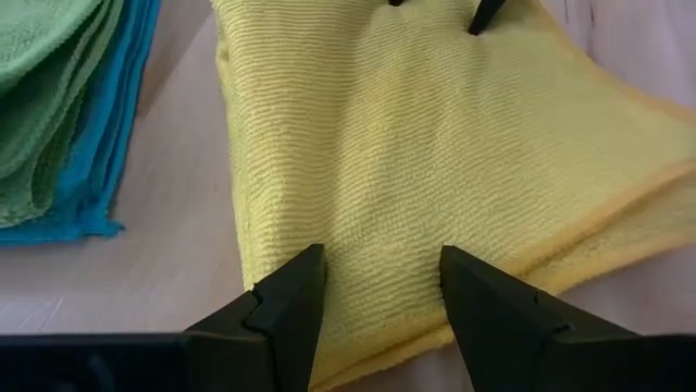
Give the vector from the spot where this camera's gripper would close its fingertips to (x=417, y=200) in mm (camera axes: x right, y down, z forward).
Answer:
(12, -19, 6)

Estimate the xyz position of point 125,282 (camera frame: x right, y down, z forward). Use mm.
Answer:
(-70, 26, 109)

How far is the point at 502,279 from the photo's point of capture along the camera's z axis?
81mm

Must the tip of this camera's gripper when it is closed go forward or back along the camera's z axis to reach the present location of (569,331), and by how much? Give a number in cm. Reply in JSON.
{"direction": "back", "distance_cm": 5.2}

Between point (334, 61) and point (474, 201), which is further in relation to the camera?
point (334, 61)

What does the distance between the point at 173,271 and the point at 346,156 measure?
68 mm

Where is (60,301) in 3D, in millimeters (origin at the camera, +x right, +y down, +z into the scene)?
(-89, 31, 106)

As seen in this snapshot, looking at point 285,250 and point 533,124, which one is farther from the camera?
point 533,124

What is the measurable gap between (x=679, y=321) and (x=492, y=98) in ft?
0.31

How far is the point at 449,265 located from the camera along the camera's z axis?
0.317 feet

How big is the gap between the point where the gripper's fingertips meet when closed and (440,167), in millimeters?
39

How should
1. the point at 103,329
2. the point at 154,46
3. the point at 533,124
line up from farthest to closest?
the point at 154,46, the point at 533,124, the point at 103,329

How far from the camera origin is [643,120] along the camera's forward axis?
126mm

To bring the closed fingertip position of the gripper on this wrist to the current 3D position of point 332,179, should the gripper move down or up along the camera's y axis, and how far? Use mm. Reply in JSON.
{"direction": "up", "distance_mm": 26}

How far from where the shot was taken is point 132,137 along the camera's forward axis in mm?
133

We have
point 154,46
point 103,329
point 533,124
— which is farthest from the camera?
point 154,46

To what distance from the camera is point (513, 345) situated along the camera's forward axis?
0.219 feet

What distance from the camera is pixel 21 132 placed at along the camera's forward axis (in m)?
0.10

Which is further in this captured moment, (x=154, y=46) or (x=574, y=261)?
(x=154, y=46)

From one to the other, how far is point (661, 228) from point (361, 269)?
0.10 meters

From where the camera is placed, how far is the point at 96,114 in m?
0.12

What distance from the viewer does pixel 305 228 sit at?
10.9 cm

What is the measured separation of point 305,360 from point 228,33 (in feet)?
0.39

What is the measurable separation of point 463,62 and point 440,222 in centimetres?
7.6

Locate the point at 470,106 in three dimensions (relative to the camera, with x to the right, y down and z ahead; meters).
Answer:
(0.046, -0.036, 0.136)

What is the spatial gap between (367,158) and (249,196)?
1.64 inches

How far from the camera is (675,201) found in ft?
0.38
